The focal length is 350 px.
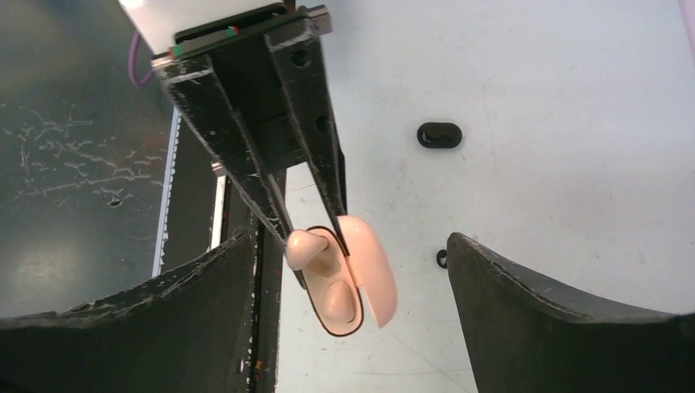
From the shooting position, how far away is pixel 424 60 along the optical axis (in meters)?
0.565

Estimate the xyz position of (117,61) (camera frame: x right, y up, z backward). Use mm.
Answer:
(-340, 197, -509)

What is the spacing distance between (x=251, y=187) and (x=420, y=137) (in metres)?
0.386

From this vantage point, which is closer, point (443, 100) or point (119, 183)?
point (119, 183)

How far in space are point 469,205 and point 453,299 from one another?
0.134 meters

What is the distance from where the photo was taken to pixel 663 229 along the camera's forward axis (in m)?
0.534

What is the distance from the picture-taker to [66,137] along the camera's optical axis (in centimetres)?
47.3

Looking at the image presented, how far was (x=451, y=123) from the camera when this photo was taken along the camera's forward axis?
541 millimetres

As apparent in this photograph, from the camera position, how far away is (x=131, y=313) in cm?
7.0

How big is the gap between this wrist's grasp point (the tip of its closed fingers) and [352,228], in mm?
7

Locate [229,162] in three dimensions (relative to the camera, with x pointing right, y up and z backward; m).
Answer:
(-0.056, 0.016, -0.164)

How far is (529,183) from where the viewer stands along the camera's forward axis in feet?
1.739

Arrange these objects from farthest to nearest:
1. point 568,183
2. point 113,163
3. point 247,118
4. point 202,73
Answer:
point 568,183 → point 113,163 → point 247,118 → point 202,73

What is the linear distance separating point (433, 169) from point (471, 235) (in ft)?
0.355

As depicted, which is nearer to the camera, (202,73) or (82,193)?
(202,73)

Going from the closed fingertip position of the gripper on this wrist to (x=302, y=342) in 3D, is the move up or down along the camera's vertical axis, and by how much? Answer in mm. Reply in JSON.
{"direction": "down", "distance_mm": 167}

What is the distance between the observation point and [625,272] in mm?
511

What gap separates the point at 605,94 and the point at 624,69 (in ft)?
0.229

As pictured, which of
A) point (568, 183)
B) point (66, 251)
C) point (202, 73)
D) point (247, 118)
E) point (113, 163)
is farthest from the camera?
point (568, 183)

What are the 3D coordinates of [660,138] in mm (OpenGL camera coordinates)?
(511, 96, -575)

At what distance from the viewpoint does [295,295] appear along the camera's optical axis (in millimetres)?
458

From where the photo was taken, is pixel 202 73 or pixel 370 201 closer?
pixel 202 73

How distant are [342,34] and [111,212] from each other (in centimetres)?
42.2

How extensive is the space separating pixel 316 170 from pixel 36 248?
46.5cm

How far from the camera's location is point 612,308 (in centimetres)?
7.0

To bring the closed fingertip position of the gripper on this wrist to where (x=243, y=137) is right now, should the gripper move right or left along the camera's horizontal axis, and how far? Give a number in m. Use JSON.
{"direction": "left", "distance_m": 0.048}

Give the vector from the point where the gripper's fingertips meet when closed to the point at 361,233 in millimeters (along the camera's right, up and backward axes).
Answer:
(6, 2, -6)
